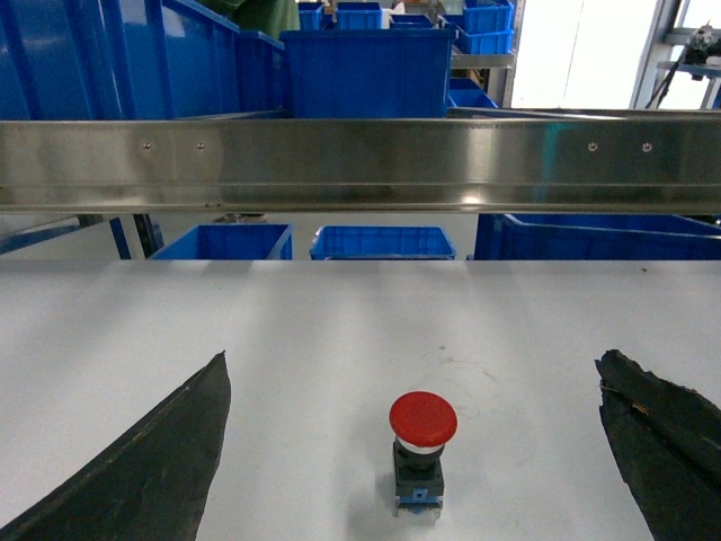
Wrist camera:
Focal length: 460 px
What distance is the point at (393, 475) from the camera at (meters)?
0.307 meters.
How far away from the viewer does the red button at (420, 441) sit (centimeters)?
24.4 centimeters.
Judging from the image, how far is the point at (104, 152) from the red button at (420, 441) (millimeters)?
438 millimeters.
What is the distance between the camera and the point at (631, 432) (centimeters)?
8.8 centimeters.
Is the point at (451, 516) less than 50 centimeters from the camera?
Yes.
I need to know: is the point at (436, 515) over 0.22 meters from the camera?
Yes.
